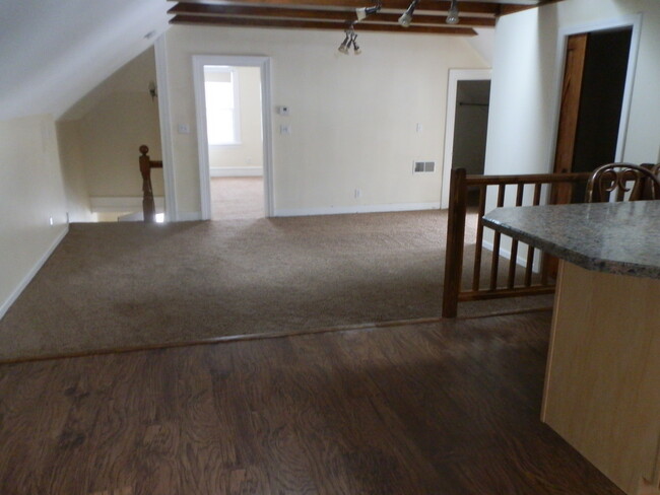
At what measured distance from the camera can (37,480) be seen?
1.94 metres

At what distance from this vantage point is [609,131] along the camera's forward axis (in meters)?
4.51

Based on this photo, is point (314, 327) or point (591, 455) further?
point (314, 327)

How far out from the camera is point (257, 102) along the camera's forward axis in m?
10.5

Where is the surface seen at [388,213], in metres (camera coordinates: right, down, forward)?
(0.76, -0.44, 6.95)

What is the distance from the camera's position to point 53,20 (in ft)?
8.23

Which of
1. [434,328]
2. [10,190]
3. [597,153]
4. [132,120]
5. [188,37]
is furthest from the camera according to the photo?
[132,120]

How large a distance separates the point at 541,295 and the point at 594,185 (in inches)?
53.2

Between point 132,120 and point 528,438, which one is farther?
point 132,120

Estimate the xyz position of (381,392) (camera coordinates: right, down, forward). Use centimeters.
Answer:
(24, 69, 252)

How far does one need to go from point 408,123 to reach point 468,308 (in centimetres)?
381

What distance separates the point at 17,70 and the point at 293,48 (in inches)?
151

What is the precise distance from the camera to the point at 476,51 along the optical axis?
6801 millimetres

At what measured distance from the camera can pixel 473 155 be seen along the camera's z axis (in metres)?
8.54

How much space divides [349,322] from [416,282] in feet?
3.24

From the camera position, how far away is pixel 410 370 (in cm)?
272

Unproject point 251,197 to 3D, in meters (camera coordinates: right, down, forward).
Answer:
(-1.22, -0.78, 8.23)

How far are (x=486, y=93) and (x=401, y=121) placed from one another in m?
2.23

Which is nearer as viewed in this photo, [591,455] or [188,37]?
[591,455]

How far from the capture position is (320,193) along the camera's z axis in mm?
6789

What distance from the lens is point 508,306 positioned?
364cm

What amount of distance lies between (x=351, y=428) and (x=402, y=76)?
5.38 meters

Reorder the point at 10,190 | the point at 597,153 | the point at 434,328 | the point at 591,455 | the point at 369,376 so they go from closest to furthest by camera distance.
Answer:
the point at 591,455
the point at 369,376
the point at 434,328
the point at 10,190
the point at 597,153
